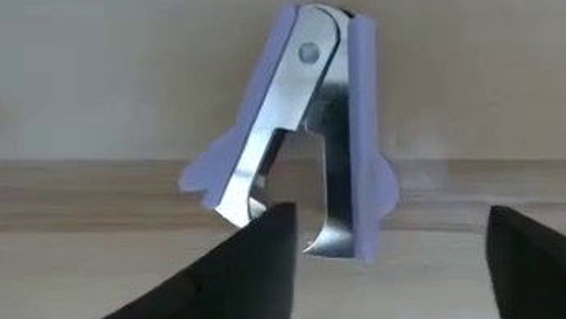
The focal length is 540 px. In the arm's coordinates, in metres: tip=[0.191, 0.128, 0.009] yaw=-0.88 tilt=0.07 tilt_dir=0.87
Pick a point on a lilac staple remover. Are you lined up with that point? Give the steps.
Lilac staple remover: at (314, 85)
Where the gripper would land: (389, 196)
Error right in the picture ≈ -0.017 m
Error up in the picture ≈ 0.025 m
Picture right, in the arm's axes = (cos(yaw), sin(yaw)) = (cos(-0.88), sin(-0.88)) = (0.637, -0.771)
Picture up, in the arm's axes = (-sin(yaw), cos(yaw)) = (0.771, 0.637)
Move = error right × picture right + error up × picture up = -0.017 × (0.637, -0.771) + 0.025 × (0.771, 0.637) = (0.008, 0.029) m
Target = tip + move = (0.191, 0.128) + (0.008, 0.029) = (0.199, 0.157) m
Distance to move = √(0.008² + 0.029²) = 0.030 m
Lined up (within 0.02 m)? 0.030 ≥ 0.02, so no
